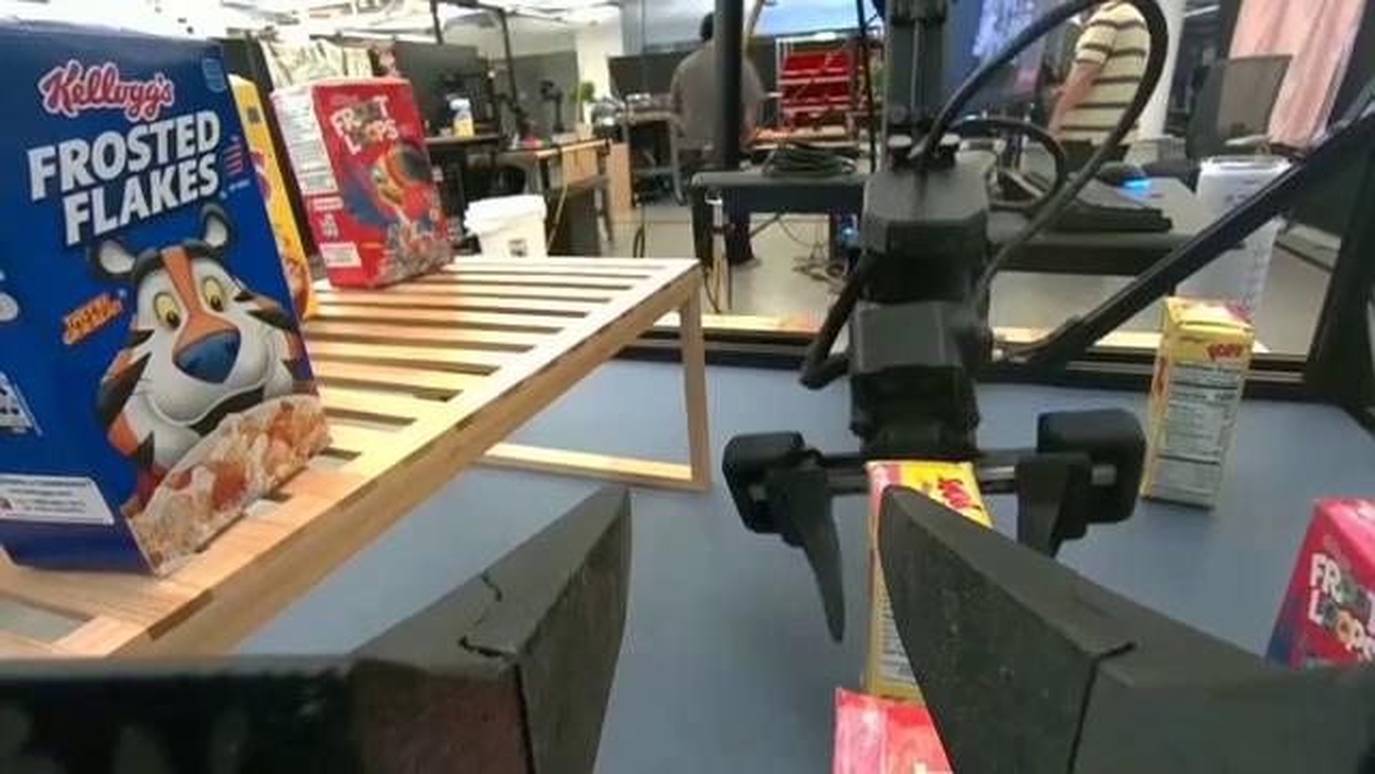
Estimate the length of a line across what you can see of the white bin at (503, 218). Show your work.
True span ~ 43.3 cm
Edges: (467, 226), (544, 226)
Span in pixels = 544 - 467 = 77 px
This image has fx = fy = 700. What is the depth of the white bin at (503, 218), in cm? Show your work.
Depth = focal length * true span / span in pixels = 700 * 43.3 / 77 = 393.6 cm
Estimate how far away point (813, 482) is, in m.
0.320
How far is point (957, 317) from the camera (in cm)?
30.8
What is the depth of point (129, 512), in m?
0.157
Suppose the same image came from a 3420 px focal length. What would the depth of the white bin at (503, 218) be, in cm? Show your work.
Depth = focal length * true span / span in pixels = 3420 * 43.3 / 77 = 1923.2 cm
